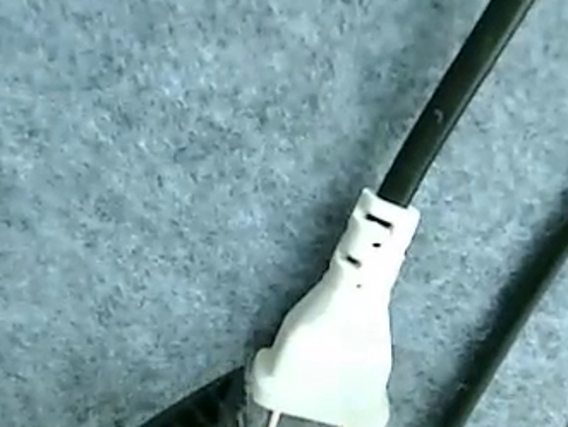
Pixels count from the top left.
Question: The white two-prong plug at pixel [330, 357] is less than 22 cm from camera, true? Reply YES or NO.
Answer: YES

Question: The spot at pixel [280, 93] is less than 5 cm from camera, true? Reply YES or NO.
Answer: NO

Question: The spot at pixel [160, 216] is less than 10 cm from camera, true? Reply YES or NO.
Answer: NO

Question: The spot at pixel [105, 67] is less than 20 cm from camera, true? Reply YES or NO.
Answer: YES

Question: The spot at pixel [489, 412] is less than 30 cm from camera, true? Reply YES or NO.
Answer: YES

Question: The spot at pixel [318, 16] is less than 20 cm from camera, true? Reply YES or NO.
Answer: YES

